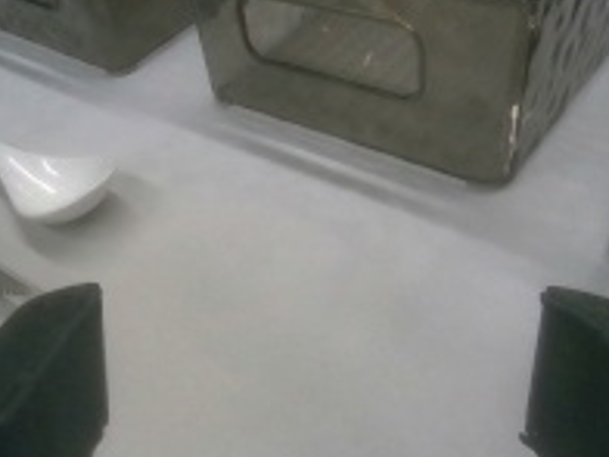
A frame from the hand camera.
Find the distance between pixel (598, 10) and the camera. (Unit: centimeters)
27.8 cm

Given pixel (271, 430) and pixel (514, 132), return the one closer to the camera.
pixel (271, 430)

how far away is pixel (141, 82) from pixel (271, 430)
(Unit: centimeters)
21.9 cm

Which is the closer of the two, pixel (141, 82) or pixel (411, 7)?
pixel (411, 7)

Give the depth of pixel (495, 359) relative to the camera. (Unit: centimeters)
21.1 cm

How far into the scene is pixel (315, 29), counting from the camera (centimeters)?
26.5 cm

